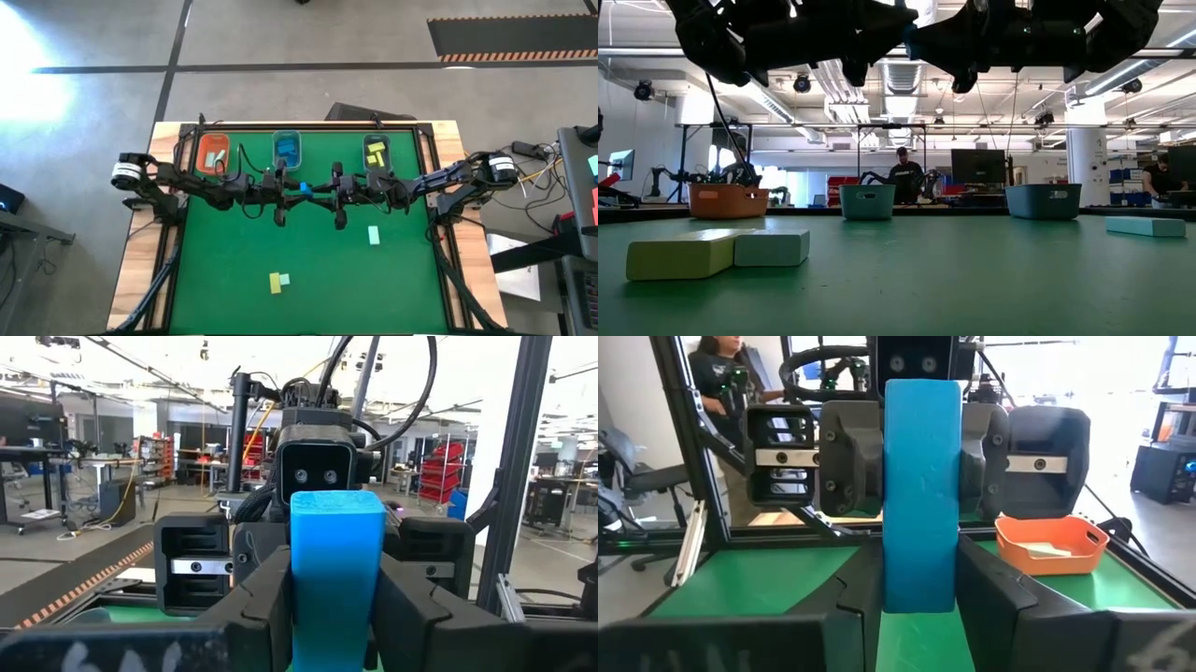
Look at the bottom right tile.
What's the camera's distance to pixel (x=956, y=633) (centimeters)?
Measured from the camera, pixel (x=956, y=633) is 36.6 cm away.
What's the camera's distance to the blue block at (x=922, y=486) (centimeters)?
Measured from the camera, the blue block at (x=922, y=486) is 9.7 cm away.
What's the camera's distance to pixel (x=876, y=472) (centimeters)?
Measured from the camera, pixel (x=876, y=472) is 9.2 cm away.
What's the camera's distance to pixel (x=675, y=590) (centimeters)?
Measured from the camera, pixel (x=675, y=590) is 46.9 cm away.
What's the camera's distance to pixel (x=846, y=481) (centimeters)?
Measured from the camera, pixel (x=846, y=481) is 15.5 cm away.
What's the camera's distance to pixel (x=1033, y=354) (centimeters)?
Measured from the camera, pixel (x=1033, y=354) is 365.9 cm away.
